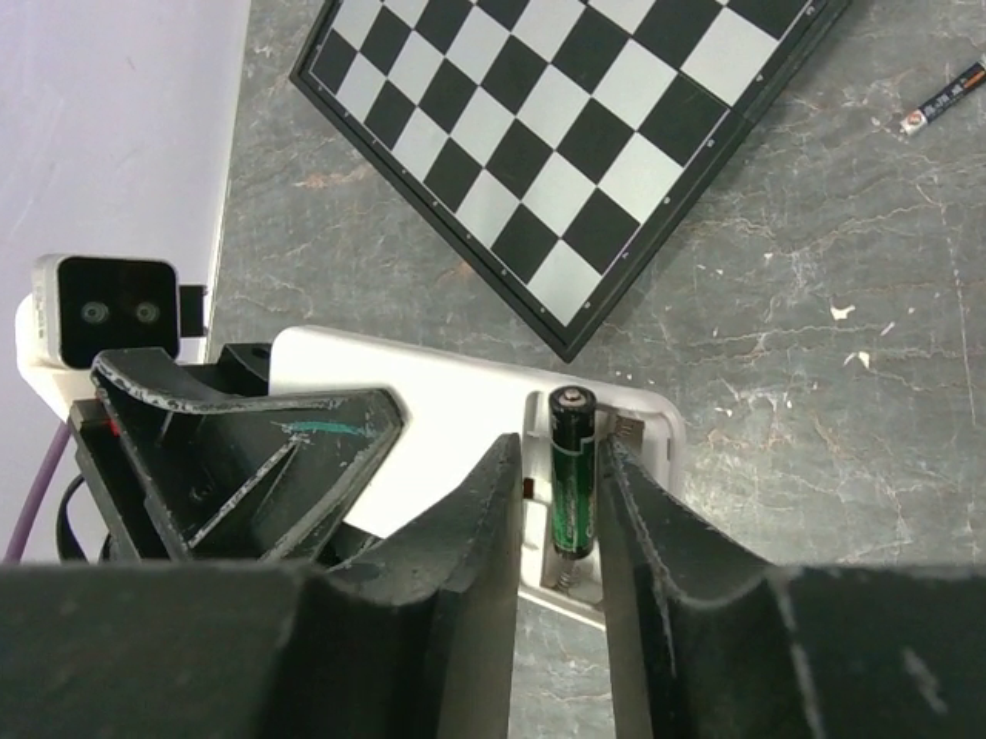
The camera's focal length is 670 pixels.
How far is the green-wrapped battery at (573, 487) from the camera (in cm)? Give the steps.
True span ≈ 3.9 cm
Opposite edges: (573, 387), (573, 558)
Apparent span = 558 - 387 = 171 px
Depth = focal length · true span / apparent span = 670 · 3.9 / 171 = 15.3 cm
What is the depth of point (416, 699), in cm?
6.0
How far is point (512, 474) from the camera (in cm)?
12.5
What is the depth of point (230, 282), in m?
0.562
